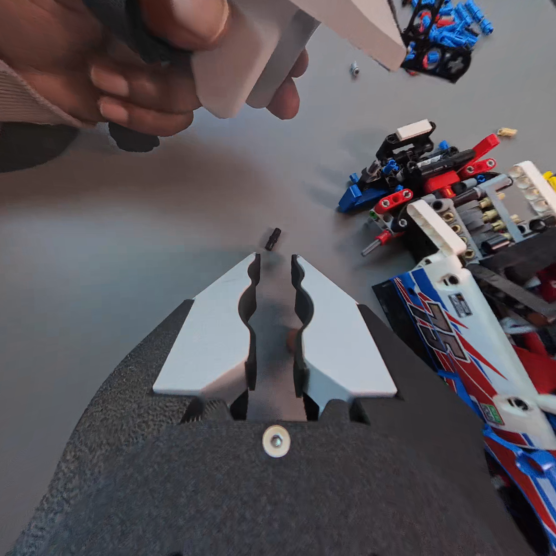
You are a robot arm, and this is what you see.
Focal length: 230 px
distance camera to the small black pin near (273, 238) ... 16.0 cm
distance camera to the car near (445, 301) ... 12.3 cm
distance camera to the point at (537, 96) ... 20.3 cm
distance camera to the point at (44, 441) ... 13.3 cm
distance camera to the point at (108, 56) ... 10.4 cm
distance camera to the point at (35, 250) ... 15.2 cm
